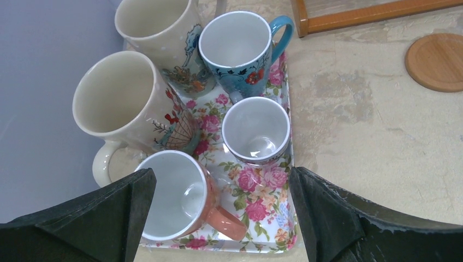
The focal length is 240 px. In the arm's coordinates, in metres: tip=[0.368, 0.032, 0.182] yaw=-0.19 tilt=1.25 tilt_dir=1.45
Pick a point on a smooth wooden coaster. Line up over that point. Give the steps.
Smooth wooden coaster: at (434, 53)
Where the gripper would land: (256, 204)
Gap right in the picture ~ 0.249 m
Gap up in the picture ~ 0.187 m
Picture right, in the arm's axes = (cos(yaw), sin(yaw)) = (cos(-0.19), sin(-0.19)) = (0.982, -0.189)
Picture up, in the arm's axes = (-sin(yaw), cos(yaw)) = (0.189, 0.982)
Move = gap right * picture right + gap up * picture up = 0.249 * (0.982, -0.189) + 0.187 * (0.189, 0.982) = (0.280, 0.137) m
Goal = tip + move = (0.368, 0.032) + (0.280, 0.137) = (0.648, 0.169) m
Length of the move = sqrt(0.280**2 + 0.137**2) = 0.312 m
Lined up before moving (within 0.02 m)? 0.312 >= 0.02, so no
